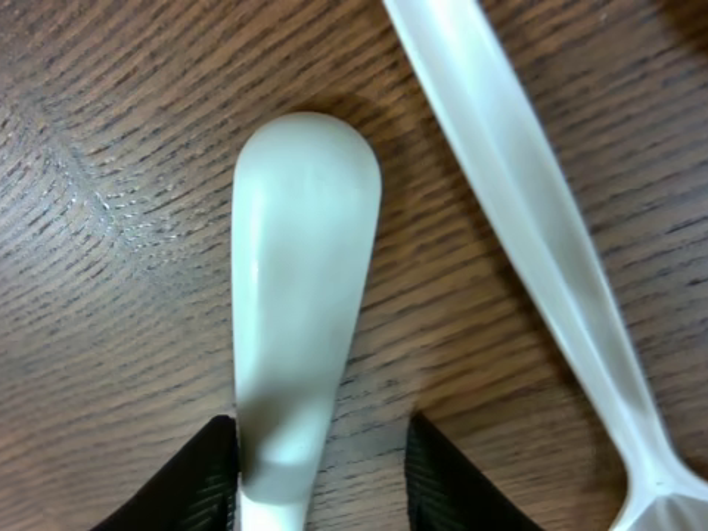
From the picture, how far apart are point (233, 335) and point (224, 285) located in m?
0.011

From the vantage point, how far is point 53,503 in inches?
4.72

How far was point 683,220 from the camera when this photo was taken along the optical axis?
2.93 inches

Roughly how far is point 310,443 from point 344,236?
4.5 cm

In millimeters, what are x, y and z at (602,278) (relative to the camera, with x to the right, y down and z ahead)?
(39, 2, 79)

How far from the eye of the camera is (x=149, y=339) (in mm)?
94

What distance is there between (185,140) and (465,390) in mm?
67

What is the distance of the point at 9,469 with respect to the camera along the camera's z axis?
0.116m

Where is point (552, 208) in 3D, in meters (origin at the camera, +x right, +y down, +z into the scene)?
(0.030, -0.009, 0.074)

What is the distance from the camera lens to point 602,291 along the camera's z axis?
8.0 cm

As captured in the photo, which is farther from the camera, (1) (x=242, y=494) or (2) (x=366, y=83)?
(1) (x=242, y=494)

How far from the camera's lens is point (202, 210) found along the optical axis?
81mm

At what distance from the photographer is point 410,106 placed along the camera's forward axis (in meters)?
0.071

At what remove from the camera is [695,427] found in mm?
90

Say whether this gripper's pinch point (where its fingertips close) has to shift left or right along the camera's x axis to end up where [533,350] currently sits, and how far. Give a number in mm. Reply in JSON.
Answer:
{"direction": "right", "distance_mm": 38}

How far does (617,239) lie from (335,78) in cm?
5.0

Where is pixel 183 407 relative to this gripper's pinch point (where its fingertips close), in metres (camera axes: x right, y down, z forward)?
(-0.030, -0.004, 0.006)

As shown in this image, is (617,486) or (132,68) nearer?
(132,68)

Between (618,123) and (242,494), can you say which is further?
(242,494)

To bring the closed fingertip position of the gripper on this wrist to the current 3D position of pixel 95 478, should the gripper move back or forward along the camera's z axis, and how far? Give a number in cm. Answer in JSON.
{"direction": "forward", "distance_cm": 1.9}

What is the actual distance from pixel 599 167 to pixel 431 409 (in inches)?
2.05

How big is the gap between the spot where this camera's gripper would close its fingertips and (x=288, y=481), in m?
0.012

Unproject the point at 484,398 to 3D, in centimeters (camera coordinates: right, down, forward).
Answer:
(2.4, 2.5, 9.2)

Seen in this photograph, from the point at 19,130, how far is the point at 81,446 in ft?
0.243

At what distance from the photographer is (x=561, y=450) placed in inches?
3.74
